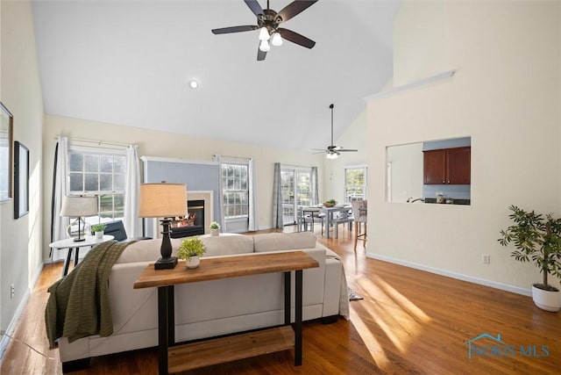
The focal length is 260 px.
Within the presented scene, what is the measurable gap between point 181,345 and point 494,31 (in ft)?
15.9

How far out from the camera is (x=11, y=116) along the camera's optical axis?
230cm

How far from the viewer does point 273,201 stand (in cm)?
777

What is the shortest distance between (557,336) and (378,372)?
1752mm

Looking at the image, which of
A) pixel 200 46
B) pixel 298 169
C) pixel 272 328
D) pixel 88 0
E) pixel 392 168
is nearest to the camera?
pixel 272 328

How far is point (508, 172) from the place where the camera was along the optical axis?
316 cm

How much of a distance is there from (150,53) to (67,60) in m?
1.15

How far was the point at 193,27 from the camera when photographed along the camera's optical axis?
4.02 m

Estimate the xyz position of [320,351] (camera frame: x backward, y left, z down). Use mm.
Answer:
(-2004, -311, 1279)

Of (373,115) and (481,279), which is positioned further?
(373,115)

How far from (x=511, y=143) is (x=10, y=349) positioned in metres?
5.41

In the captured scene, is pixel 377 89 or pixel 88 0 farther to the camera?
pixel 377 89

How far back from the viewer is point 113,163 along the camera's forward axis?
500 cm

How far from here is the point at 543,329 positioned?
7.58 ft

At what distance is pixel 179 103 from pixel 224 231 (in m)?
3.17

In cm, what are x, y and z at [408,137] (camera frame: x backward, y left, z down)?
(-408, -203, -79)

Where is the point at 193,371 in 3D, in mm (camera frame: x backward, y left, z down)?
(-1834, 623, 1309)

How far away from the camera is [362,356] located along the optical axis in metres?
1.94

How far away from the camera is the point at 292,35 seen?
3033mm

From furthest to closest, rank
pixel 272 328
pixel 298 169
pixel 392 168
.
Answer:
pixel 298 169 → pixel 392 168 → pixel 272 328

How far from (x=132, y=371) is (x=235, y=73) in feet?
15.6

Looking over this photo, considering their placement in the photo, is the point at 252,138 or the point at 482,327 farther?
the point at 252,138

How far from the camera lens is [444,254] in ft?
12.1
